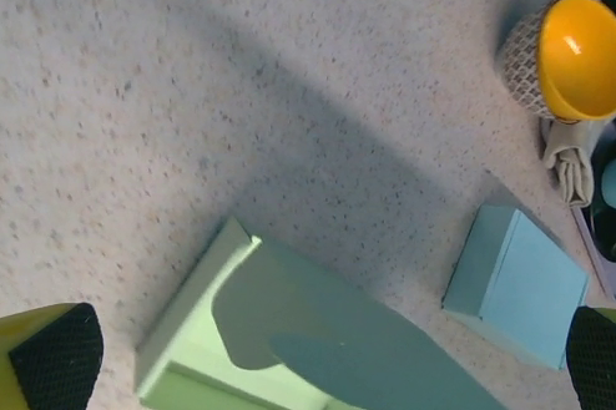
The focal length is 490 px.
Vertical direction in the photo, the cloth at (569, 141) to the pale blue box at (516, 289): down.
Direction to move the gripper sideways, away from the pale blue box at (516, 289): left.
To align with the gripper, the cloth at (569, 141) must be shifted in the image frame to the left.
